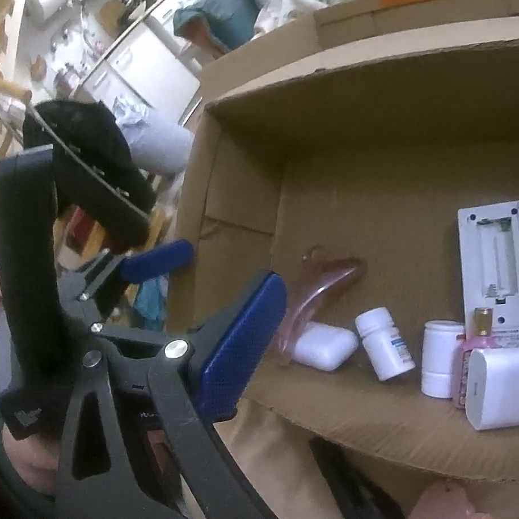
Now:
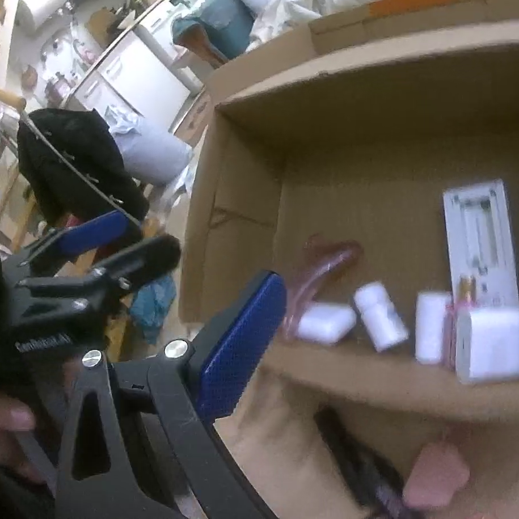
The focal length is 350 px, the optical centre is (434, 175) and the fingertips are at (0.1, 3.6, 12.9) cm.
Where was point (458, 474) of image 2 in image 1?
[462, 511]
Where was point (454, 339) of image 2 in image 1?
[464, 378]
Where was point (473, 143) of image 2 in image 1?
[493, 152]
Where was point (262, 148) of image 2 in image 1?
[259, 151]
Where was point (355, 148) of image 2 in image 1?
[361, 154]
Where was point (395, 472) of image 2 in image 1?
[397, 508]
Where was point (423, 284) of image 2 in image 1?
[433, 311]
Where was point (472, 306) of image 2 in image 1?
[487, 341]
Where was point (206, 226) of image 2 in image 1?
[196, 236]
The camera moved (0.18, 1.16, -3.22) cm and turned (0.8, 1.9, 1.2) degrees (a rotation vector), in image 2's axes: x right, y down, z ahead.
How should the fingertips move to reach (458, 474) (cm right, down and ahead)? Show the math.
Same point in image 1: (462, 511)
Lens distortion: too large to triangulate
Estimated depth ≈ 16.0 cm
Right of the camera ≈ 1.5 cm
Down from the camera ≈ 19.0 cm
Offset = (right, down, depth) - fingertips = (1.5, 19.0, 16.0) - (0.1, 3.6, 12.9) = (1.4, 15.4, 3.1) cm
Between the fingers? no
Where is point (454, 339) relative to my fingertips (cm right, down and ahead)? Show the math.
Same point in image 1: (464, 378)
Lens distortion: too large to triangulate
Estimated depth ≈ 20.1 cm
Right of the camera ≈ 1.2 cm
Down from the camera ≈ 10.2 cm
Offset = (right, down, depth) - fingertips = (1.2, 10.2, 20.1) - (0.1, 3.6, 12.9) = (1.1, 6.6, 7.2) cm
Between the fingers? no
